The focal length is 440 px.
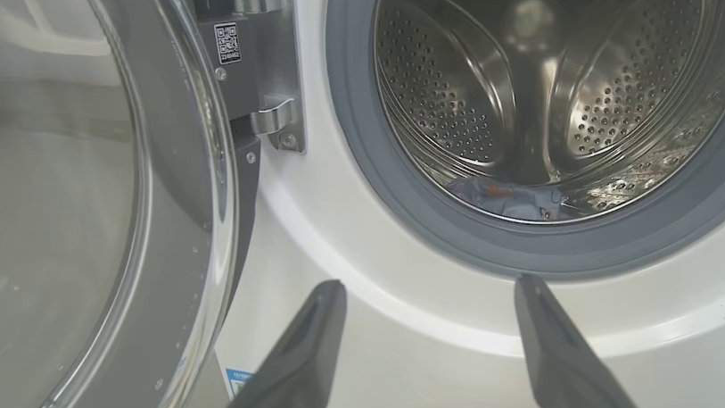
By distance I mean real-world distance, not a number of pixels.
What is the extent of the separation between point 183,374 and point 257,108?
158 mm

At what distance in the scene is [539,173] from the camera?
60.9 cm

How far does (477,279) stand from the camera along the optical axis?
36.4cm

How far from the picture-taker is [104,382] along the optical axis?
0.635 feet

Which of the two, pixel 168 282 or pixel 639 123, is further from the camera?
pixel 639 123

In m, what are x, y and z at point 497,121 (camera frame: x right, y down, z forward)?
(0.187, -0.114, 0.593)

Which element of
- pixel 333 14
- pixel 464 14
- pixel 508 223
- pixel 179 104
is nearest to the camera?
pixel 179 104

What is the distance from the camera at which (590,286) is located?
13.42 inches

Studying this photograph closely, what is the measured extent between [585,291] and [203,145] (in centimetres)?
31.4

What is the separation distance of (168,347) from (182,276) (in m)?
0.029

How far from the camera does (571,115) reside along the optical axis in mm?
568

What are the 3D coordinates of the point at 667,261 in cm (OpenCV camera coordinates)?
(24.2, 4.6, 31.2)

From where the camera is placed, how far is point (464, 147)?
23.99 inches

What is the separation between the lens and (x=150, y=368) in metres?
0.193

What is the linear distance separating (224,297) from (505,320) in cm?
26.7

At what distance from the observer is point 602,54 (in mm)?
521

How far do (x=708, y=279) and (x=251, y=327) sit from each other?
15.63 inches

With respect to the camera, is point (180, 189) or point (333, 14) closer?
point (180, 189)

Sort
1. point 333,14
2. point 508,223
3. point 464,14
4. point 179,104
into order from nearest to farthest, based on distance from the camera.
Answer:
point 179,104, point 333,14, point 508,223, point 464,14

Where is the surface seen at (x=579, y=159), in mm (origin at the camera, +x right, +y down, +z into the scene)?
(310, -64, 592)

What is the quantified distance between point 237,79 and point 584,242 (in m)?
0.278

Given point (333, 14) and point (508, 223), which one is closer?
point (333, 14)

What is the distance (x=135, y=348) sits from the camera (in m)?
0.199
